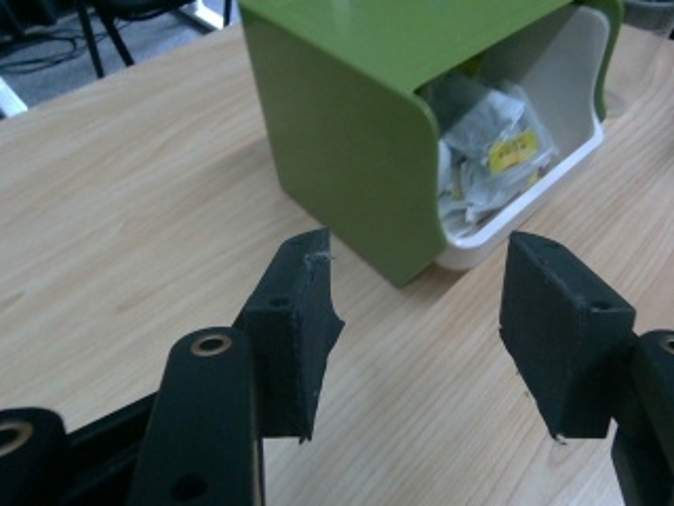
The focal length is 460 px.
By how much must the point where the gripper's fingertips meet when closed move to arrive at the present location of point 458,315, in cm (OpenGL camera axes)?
(4.9, -2.8, -14.3)

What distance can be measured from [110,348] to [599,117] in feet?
1.00

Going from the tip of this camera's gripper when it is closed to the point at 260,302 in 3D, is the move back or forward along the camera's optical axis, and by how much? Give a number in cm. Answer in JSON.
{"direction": "back", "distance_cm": 3.3}

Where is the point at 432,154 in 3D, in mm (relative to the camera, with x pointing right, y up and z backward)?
(37, 38, -175)

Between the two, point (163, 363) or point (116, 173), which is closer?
point (163, 363)

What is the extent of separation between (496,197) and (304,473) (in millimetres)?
160

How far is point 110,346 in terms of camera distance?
0.26 metres

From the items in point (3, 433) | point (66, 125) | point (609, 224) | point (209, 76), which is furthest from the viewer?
point (209, 76)

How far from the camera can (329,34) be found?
203 mm

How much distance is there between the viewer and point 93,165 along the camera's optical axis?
365 mm

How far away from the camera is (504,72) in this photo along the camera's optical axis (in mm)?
276

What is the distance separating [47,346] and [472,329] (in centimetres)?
23.7

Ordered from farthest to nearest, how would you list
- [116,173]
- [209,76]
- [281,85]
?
[209,76] > [116,173] > [281,85]

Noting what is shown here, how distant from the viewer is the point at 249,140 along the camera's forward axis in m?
0.37

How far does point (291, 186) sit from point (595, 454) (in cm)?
22.9

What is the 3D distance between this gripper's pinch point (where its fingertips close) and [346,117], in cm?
11.9

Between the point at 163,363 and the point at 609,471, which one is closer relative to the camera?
the point at 609,471

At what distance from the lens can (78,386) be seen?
0.821ft

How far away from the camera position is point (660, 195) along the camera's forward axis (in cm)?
29.9

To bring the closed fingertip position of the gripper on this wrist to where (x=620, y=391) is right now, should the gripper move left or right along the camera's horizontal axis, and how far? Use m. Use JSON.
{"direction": "right", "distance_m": 0.028}

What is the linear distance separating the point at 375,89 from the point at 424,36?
0.144 ft

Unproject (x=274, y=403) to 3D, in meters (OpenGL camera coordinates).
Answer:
(-0.011, -0.027, -0.082)

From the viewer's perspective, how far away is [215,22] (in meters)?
1.76

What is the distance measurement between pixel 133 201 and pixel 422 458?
0.845ft

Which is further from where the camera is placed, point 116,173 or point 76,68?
point 76,68

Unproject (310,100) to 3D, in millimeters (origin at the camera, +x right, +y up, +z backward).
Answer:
(-12, 75, -225)

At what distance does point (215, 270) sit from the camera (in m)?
0.29
